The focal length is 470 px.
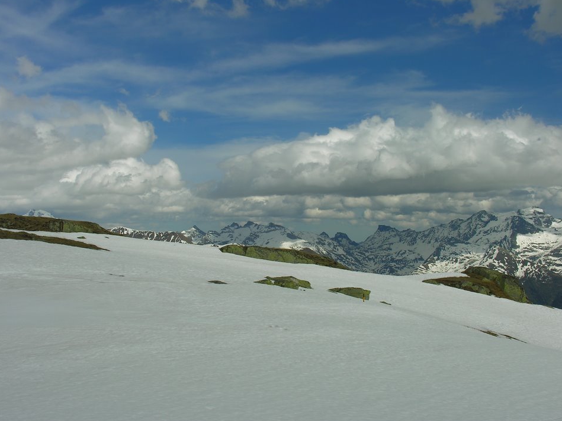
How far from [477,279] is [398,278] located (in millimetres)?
22622

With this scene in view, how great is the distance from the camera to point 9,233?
53.1 m

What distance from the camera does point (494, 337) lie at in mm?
30489

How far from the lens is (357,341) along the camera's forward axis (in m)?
21.5

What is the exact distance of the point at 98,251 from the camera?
4775cm

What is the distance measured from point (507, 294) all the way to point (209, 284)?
6194 cm

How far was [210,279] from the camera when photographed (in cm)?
3976

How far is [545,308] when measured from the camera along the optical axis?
192ft

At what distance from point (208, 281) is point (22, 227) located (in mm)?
43791

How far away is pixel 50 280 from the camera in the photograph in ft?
101

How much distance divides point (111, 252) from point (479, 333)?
3689 cm

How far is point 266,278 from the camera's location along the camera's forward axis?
41.8m

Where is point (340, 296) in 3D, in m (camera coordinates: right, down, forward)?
(5.04, 7.28, 39.77)

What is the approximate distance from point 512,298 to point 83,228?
73108 millimetres

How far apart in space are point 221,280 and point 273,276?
31.6 ft

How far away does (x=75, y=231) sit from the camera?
77001mm

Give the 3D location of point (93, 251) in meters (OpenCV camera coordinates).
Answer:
(-19.09, 4.13, 47.55)

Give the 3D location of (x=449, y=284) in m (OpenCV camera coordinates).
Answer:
(25.71, 11.33, 72.09)
